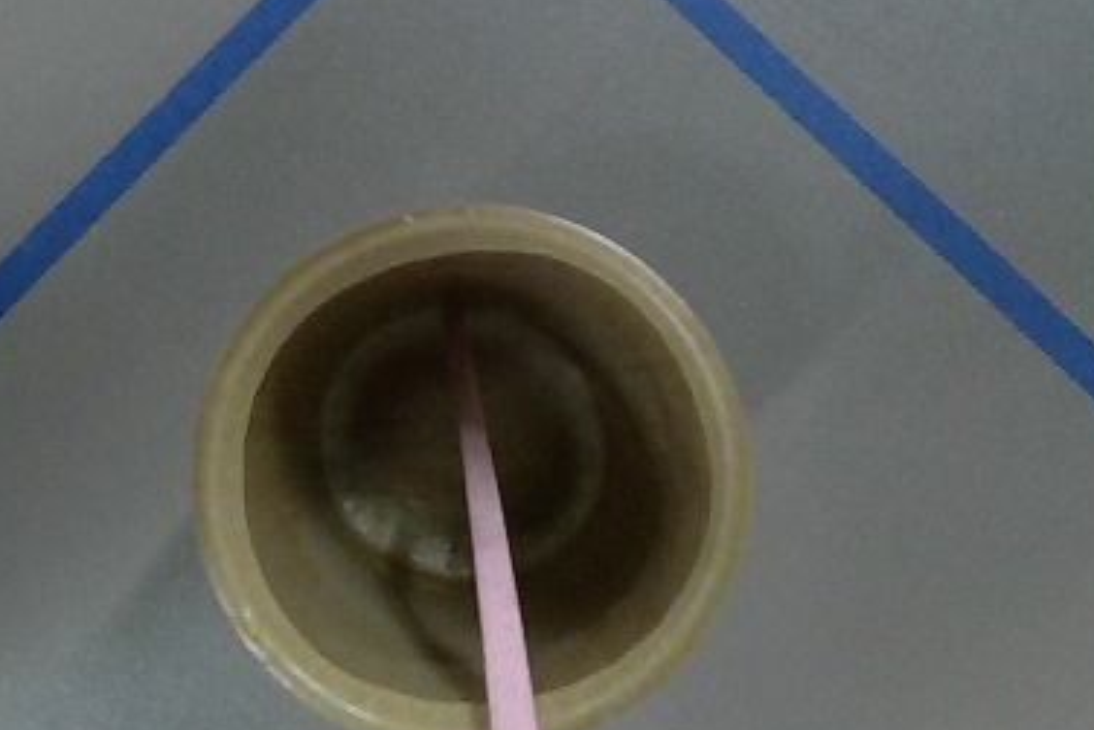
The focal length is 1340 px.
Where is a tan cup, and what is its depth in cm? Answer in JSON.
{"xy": [330, 463], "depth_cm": 31.6}
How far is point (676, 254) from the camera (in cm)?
32.9
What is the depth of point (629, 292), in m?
0.204
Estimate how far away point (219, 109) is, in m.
0.333
